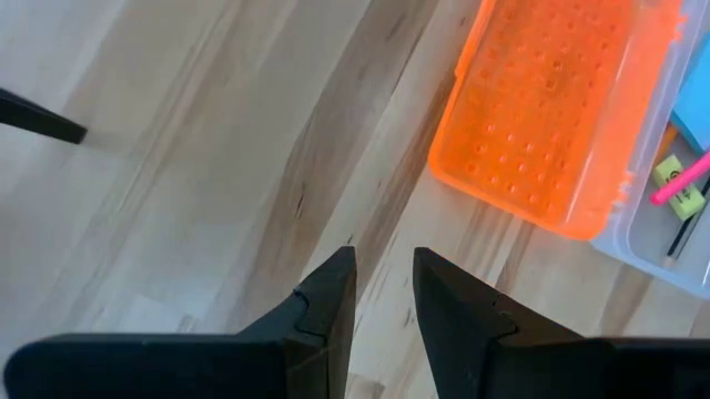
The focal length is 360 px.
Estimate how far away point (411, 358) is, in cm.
25.3
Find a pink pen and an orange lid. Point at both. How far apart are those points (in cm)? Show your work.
Pink pen: at (673, 190), depth ≈ 27.1 cm
Orange lid: at (560, 62), depth ≈ 27.4 cm
Gap across the image ≈ 13.0 cm
Depth gap = 27.4 - 27.1 = 0.3 cm
Straight-line distance = √(gap across the image² + depth gap²) = √(13.0² + 0.3²) = 13.0 cm
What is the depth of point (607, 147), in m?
0.26
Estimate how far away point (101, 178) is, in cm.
22.1
